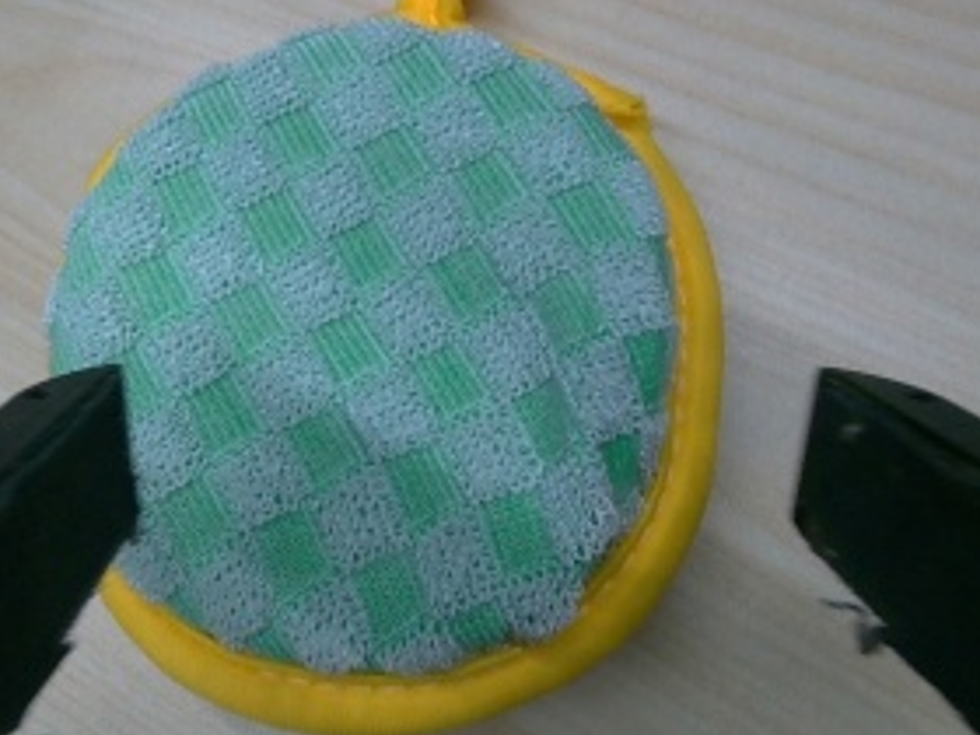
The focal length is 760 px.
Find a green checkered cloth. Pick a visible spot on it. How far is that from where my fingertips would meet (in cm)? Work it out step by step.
Where the fingertips would meet: at (458, 393), depth ≈ 11.2 cm
Green checkered cloth: at (365, 281), depth ≈ 11.8 cm
Forward = object depth − fingertip depth = 11.8 − 11.2 = 0.6 cm
Right of the fingertips ≈ -1.4 cm
Down from the fingertips ≈ -1.7 cm
Straight-line distance = √(forward² + right² + down²) = √(0.6² + (-1.4)² + (-1.7)²) = 2.3 cm
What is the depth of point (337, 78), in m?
0.128
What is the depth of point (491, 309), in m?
0.113
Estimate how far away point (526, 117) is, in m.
0.122
